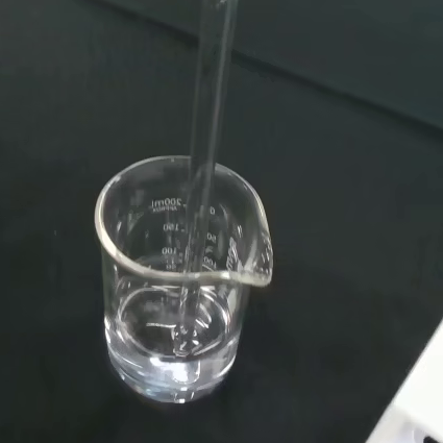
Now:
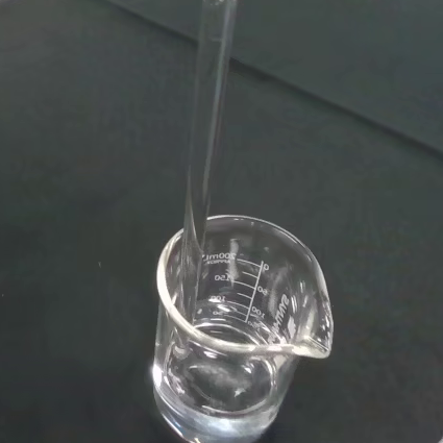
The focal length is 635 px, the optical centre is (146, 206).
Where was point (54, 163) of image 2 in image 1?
[9, 139]
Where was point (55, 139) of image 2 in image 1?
[10, 116]
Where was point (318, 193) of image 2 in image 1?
[274, 156]
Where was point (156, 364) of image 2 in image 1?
[106, 317]
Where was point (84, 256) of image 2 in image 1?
[39, 226]
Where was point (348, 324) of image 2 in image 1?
[305, 277]
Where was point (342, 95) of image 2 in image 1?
[298, 65]
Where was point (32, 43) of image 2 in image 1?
out of view
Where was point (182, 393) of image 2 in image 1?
[130, 339]
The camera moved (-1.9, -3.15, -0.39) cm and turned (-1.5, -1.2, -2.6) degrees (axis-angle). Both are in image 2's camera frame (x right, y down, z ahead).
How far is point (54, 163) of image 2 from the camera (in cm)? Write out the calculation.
Match in image 1: (9, 139)
Lens distortion: small
With the camera's turn undone = (9, 139) rotated by (1.5, 1.2, 2.6) degrees = (26, 117)
Shift in y = 117 - 163 = -46 px
Pixels from centre = 117 - 206 = -89 px
Depth = (focal length × move down - pixels from centre × move ahead) / shift = (635 × (-3.15) - (-89) × (-0.39)) / (-46) = (-2000.25 - 34.71) / (-46) = -2034.96 / (-46) = 44.2 cm
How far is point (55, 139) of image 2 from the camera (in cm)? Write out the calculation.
Match in image 1: (10, 116)
Lens distortion: small
With the camera's turn undone = (10, 116) rotated by (1.5, 1.2, 2.6) degrees = (28, 94)
Shift in y = 94 - 139 = -45 px
Pixels from centre = 94 - 206 = -112 px
Depth = (focal length × move down - pixels from centre × move ahead) / shift = (635 × (-3.15) - (-112) × (-0.39)) / (-45) = (-2000.25 - 43.68) / (-45) = -2043.93 / (-45) = 45.4 cm
